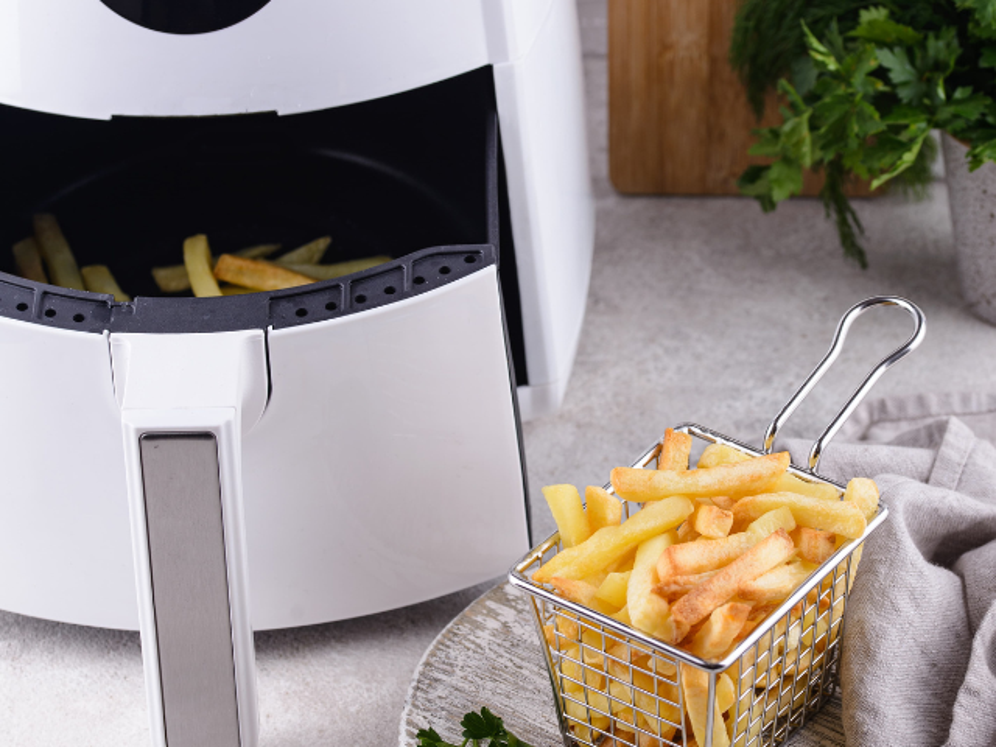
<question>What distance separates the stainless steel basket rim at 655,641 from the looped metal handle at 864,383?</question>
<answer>13.8 centimeters</answer>
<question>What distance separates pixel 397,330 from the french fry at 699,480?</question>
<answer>12.6 centimeters</answer>
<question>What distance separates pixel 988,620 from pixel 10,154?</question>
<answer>43.8 centimeters</answer>
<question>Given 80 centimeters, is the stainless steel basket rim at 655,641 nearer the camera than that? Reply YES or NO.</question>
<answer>YES</answer>
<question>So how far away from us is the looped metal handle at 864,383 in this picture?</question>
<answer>64.3 centimeters</answer>
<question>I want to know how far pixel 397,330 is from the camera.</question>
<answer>64.8 centimeters</answer>
